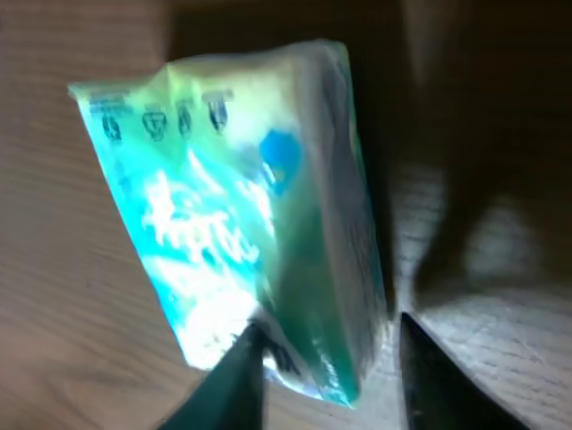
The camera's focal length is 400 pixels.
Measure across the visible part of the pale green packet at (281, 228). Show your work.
Real size ~ 5.3 cm
Opposite edges: (138, 251), (369, 215)
Size in pixels = sqrt((369 - 138)**2 + (251 - 215)**2) = 234 px
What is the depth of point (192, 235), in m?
0.082
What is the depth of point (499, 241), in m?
0.086
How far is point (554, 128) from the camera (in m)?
0.073
